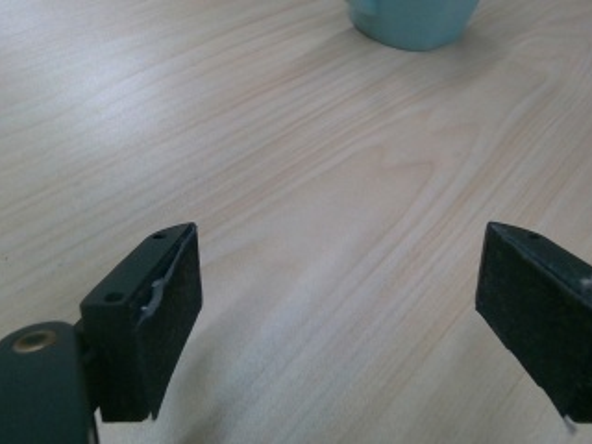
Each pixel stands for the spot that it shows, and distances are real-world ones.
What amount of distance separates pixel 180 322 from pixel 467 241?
0.115 meters

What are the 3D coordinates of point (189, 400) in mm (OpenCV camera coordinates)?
(-30, 50, 112)

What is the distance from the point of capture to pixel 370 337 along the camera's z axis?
0.128 meters

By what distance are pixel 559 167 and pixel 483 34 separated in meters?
0.113

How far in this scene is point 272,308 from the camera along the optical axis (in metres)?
0.131

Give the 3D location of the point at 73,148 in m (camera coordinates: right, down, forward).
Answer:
(-0.089, -0.029, 0.160)

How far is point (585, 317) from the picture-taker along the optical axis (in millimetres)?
65

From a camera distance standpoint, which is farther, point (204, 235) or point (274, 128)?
point (274, 128)

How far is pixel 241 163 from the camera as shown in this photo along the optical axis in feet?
0.540

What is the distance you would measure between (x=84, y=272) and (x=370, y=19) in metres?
0.193

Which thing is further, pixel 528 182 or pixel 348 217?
pixel 528 182

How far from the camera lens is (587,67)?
0.238 m

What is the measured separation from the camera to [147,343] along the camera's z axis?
0.223ft

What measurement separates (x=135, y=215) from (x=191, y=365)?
0.194 feet

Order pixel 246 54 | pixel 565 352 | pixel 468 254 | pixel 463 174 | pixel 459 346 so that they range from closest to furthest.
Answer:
pixel 565 352, pixel 459 346, pixel 468 254, pixel 463 174, pixel 246 54

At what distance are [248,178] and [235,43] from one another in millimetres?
96

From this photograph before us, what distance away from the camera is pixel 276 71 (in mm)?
203

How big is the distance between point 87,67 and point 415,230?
0.550 feet

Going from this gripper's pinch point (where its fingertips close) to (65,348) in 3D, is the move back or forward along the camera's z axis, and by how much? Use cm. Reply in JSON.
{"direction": "back", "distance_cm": 5.1}

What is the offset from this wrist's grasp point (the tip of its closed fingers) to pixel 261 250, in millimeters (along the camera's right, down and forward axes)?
(-23, 4, 30)

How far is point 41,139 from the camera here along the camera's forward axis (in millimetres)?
161

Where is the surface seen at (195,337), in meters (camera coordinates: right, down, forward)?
(-0.031, 0.035, 0.123)

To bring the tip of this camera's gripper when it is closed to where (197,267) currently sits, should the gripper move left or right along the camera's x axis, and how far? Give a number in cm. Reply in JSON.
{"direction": "left", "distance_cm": 3.5}

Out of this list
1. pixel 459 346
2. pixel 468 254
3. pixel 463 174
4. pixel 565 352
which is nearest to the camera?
pixel 565 352

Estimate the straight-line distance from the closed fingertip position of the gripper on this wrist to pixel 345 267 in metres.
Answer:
0.032

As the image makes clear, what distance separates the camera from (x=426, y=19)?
0.695 ft
